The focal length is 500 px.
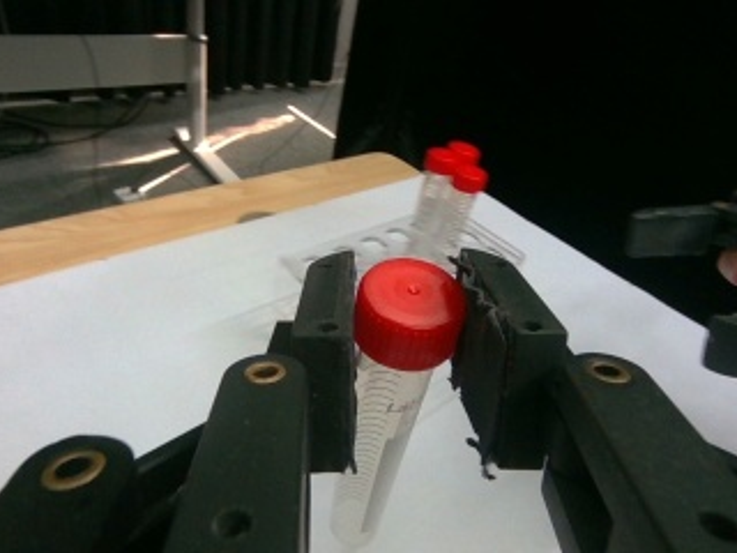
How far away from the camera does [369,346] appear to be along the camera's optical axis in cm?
8.5

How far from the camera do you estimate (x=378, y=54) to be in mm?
1417

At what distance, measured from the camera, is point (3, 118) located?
170.9 cm

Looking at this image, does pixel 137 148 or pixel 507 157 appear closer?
pixel 507 157

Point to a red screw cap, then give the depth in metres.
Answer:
(401, 346), 0.083 metres

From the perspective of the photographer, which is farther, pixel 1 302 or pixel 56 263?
pixel 56 263

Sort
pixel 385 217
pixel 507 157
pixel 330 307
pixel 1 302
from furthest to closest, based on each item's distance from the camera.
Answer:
pixel 507 157, pixel 385 217, pixel 1 302, pixel 330 307

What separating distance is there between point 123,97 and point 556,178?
1766 millimetres

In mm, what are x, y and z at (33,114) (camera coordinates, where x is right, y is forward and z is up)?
(-1213, 1777, 588)

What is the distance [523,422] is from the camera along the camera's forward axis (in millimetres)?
70

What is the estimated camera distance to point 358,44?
141.6cm

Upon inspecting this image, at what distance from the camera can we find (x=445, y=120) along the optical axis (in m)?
1.387

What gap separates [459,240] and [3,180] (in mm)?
1592

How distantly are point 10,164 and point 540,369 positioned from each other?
6.120 feet

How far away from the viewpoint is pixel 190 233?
45.1 cm

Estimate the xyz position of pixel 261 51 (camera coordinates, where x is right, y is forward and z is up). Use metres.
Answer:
(-0.486, 2.257, 1.019)

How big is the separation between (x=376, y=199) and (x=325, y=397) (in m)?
0.465

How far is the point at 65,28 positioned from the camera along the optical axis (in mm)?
1679
